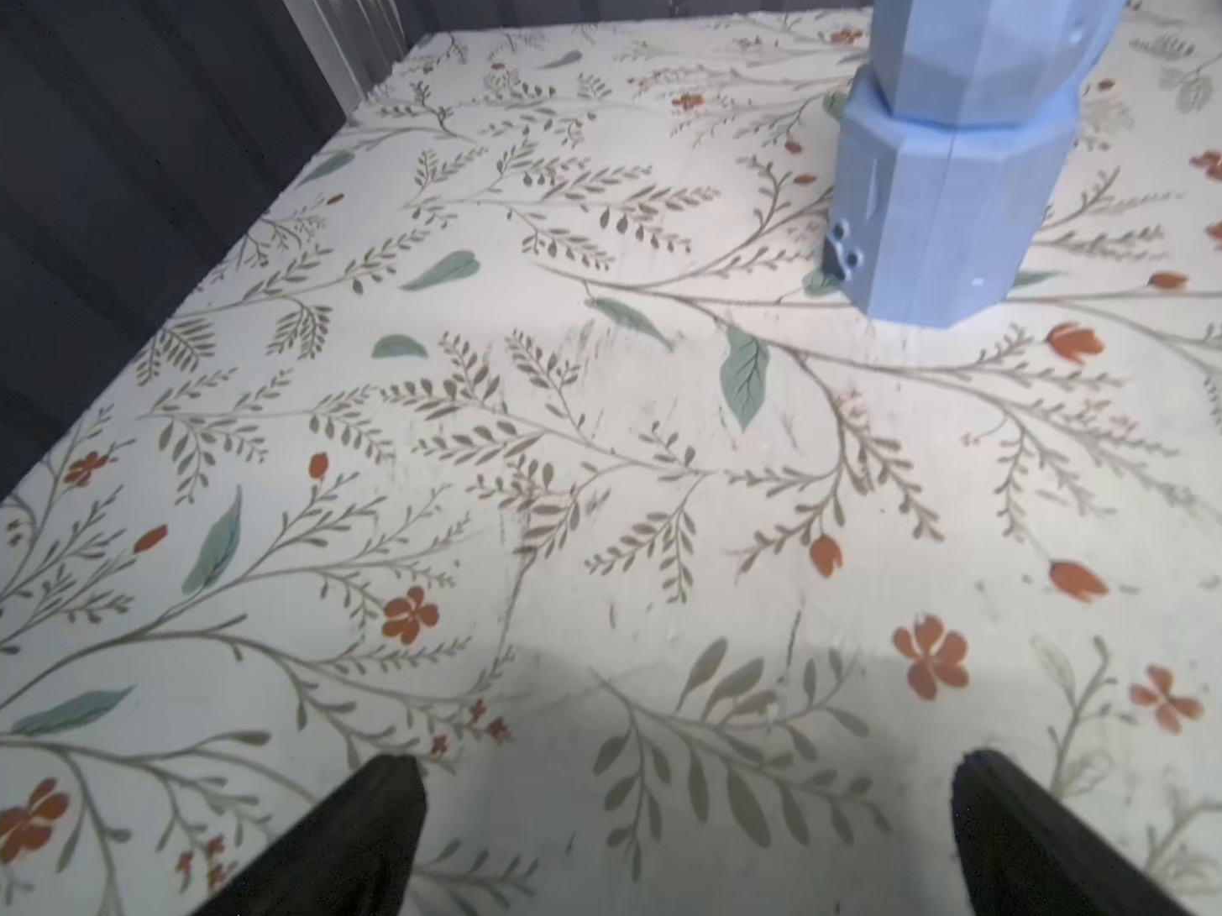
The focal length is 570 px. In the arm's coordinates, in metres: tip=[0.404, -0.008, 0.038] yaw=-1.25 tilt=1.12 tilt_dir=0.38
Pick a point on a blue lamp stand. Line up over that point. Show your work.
Blue lamp stand: pixel (953, 183)
Spot straight below the gripper: (692, 804)
Offset right in the picture ~ 0.074 m
Offset up in the picture ~ 0.123 m
Picture right, in the arm's axes = (cos(yaw), sin(yaw)) = (cos(-1.25), sin(-1.25)) = (0.315, -0.949)
Picture up, in the arm's axes = (-sin(yaw), cos(yaw)) = (0.949, 0.315)
Move = offset right * picture right + offset up * picture up = 0.074 * (0.315, -0.949) + 0.123 * (0.949, 0.315) = (0.140, -0.031) m
Goal = tip + move = (0.404, -0.008) + (0.140, -0.031) = (0.544, -0.039) m
Length of the move = sqrt(0.140**2 + (-0.031)**2) = 0.143 m
Already lined up (within 0.02 m)? 0.143 >= 0.02, so no
